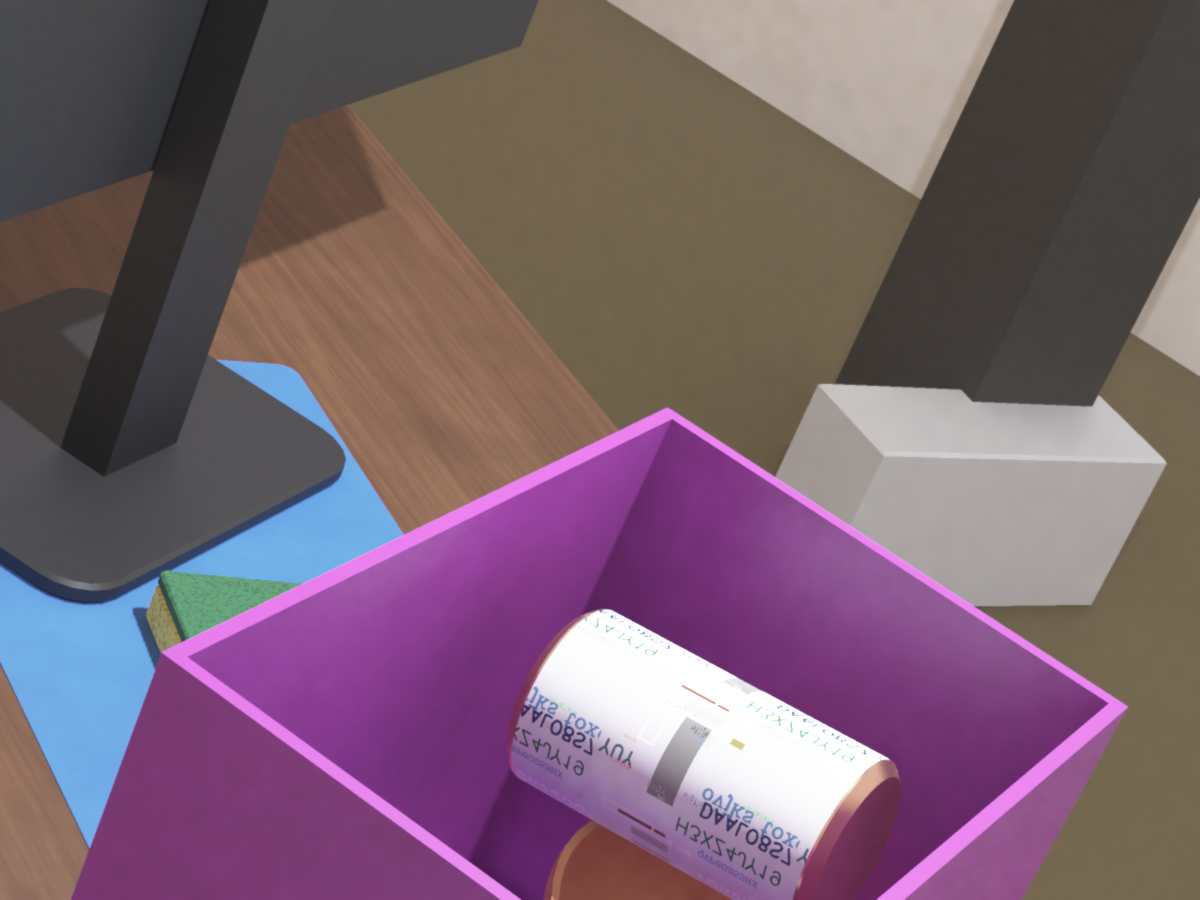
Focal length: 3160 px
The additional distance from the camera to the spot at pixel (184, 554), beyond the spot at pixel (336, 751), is 12.0 inches.
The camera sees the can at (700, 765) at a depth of 40.9 inches.
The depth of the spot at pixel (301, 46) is 52.1 inches.
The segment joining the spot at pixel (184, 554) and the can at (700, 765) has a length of 15.3 inches.
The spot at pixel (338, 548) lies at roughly 56.0 inches from the camera.
